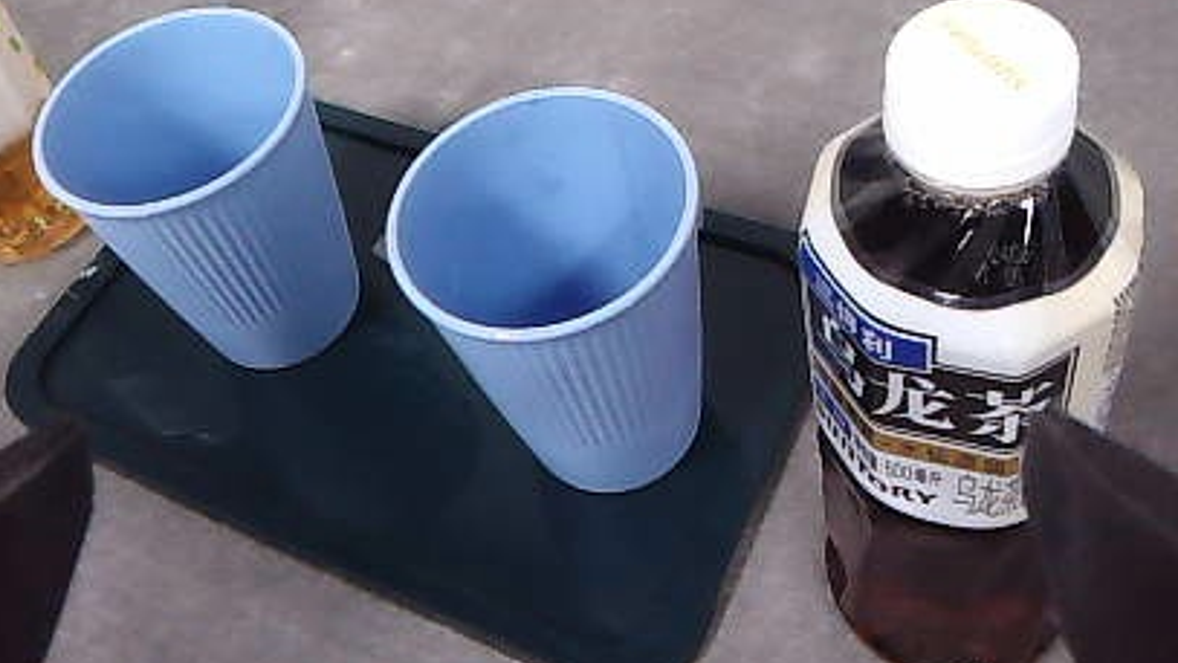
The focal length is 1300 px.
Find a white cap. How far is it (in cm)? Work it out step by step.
Pixel: (979, 117)
Opposite edges: (884, 94), (1075, 94)
Size in the image = 1075 - 884 = 191 px
Real size ~ 3.1 cm
Depth = focal length * real size / size in the image = 1300 * 3.1 / 191 = 21.1 cm
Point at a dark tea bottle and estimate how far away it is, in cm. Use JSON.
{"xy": [973, 233], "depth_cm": 22.4}
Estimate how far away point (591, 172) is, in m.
0.378
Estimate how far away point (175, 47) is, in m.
0.418
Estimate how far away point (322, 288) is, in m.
0.431
